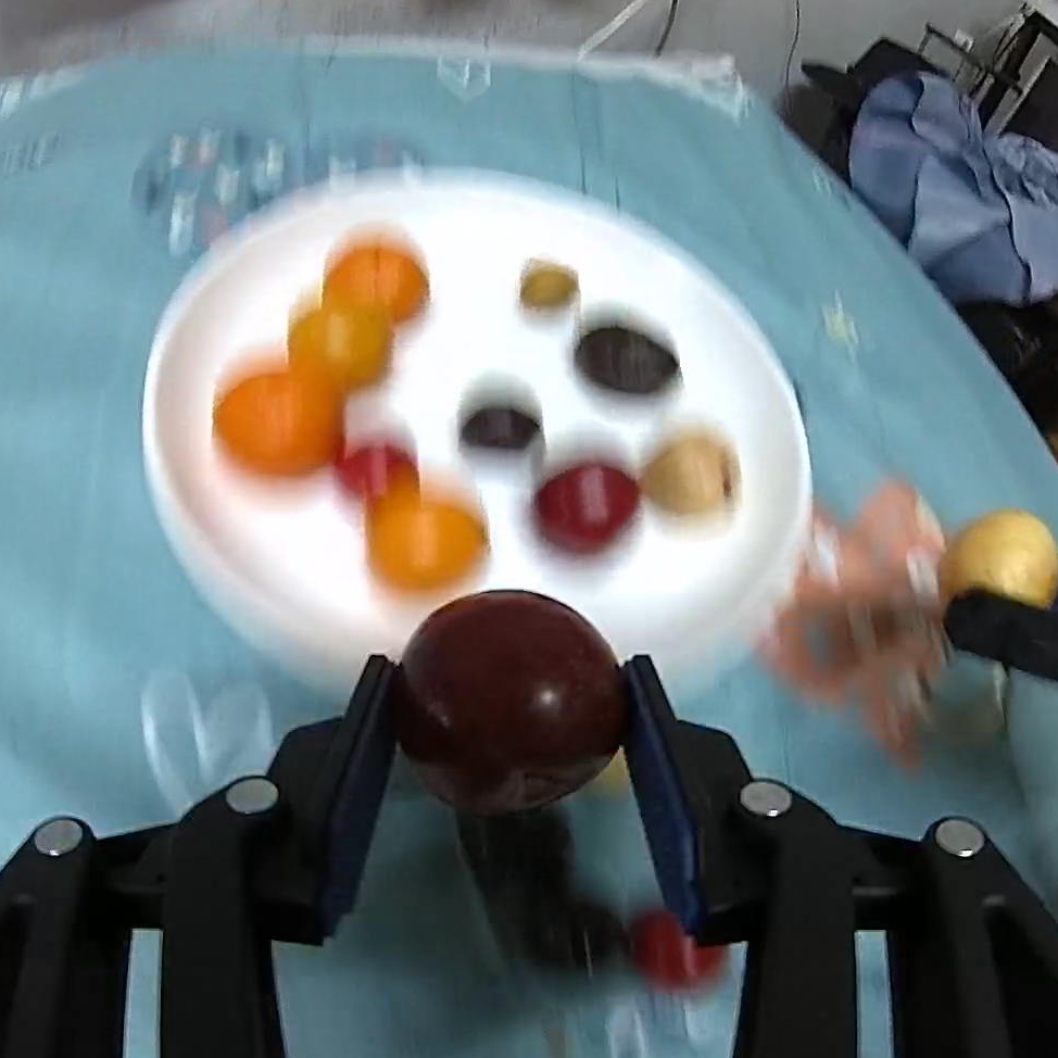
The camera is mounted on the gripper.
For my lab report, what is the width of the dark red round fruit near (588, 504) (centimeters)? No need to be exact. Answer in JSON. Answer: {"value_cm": 3}
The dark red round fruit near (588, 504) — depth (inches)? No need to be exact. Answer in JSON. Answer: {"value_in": 8}
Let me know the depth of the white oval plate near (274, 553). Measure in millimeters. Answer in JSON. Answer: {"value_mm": 209}
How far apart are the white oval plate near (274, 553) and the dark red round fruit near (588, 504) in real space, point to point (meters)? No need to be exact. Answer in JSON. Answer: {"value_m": 0.10}
